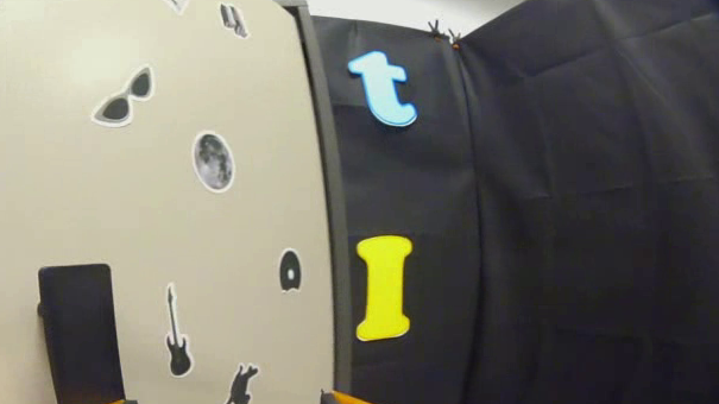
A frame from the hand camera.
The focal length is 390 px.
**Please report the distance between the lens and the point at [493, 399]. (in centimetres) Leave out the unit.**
101

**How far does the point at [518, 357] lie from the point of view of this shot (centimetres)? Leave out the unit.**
98

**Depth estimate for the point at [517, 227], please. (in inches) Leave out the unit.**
41

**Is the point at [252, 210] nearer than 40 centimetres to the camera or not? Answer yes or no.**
Yes.

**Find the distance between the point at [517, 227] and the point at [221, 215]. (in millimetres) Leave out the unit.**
983

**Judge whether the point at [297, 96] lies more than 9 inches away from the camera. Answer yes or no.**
Yes.

